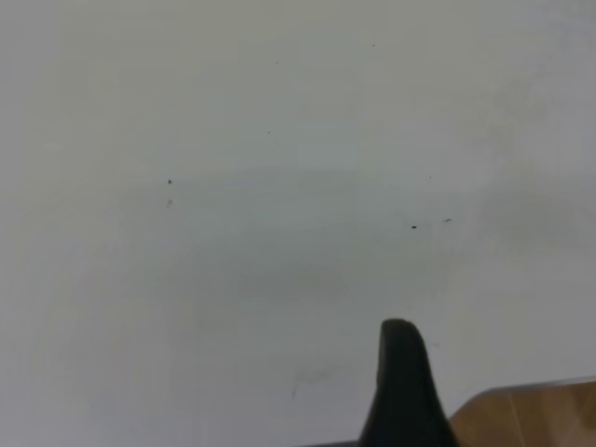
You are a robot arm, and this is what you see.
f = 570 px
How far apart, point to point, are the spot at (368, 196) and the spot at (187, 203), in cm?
15.3 cm.
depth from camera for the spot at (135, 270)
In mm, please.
458 mm.
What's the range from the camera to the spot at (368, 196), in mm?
483 mm.
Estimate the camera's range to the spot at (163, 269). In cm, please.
45.7 cm.
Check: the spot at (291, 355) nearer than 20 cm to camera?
No.
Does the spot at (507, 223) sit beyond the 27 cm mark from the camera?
Yes.
